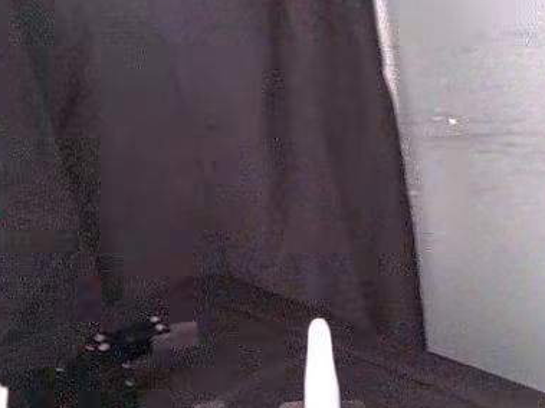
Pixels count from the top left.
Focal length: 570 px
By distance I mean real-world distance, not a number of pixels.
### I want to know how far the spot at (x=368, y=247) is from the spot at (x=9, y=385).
64.2 centimeters

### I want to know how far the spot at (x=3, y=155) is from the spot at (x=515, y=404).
64.8 centimeters

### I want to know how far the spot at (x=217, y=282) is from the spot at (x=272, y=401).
35.8 centimeters

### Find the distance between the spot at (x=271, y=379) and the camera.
55.7 centimeters

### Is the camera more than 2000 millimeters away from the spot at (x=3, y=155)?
no

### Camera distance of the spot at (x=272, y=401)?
51.9 centimeters

